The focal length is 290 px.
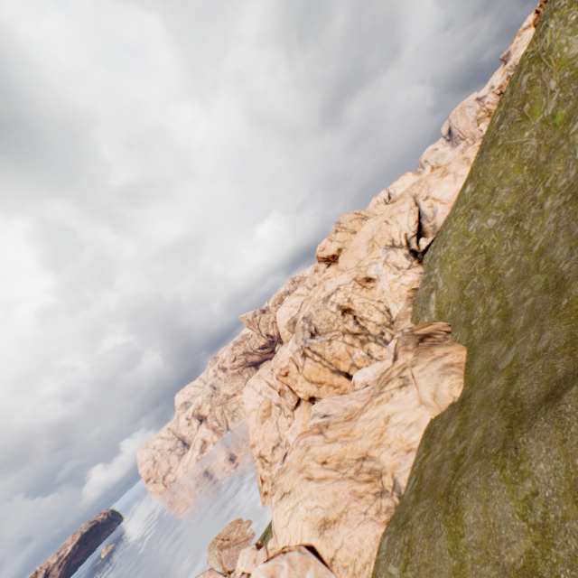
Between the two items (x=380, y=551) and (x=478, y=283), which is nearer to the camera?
(x=380, y=551)

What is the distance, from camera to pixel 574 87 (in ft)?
68.3

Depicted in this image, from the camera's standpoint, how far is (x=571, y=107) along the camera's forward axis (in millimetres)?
20734

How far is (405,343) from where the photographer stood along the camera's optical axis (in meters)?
25.1

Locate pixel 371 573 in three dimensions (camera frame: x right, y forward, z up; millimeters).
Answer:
(3809, 13320, -13091)

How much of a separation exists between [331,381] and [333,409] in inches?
604

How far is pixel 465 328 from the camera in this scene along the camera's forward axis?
70.9 ft

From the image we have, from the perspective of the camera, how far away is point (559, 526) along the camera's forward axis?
6570 mm

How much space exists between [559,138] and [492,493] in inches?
972

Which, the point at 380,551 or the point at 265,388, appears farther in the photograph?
the point at 265,388

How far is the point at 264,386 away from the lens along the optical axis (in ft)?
221

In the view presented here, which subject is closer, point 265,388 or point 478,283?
point 478,283

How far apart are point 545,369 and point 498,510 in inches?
194

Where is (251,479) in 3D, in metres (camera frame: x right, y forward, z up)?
(-9.65, 74.38, -48.92)

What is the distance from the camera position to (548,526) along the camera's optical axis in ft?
22.5

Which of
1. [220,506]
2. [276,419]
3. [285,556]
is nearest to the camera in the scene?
[285,556]

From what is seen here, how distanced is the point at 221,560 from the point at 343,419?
43.9 m

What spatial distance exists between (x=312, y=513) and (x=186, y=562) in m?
67.0

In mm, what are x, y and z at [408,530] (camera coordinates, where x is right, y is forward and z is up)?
(5024, 12133, -10142)

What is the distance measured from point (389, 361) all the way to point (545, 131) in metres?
23.5

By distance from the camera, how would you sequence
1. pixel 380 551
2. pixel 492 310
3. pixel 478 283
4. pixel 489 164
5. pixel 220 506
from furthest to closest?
pixel 220 506
pixel 489 164
pixel 478 283
pixel 492 310
pixel 380 551

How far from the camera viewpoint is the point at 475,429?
11977 mm

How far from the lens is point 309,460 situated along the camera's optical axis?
20344 millimetres
